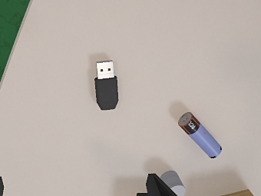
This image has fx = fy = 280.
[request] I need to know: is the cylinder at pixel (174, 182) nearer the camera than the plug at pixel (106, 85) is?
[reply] no
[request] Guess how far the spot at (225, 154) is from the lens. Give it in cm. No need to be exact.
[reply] 26 centimetres
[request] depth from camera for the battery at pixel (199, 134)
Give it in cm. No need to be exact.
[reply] 23 centimetres
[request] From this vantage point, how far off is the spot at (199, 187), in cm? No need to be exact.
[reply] 27 centimetres
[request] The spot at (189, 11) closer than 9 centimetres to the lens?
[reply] no
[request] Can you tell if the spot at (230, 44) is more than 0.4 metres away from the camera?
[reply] no
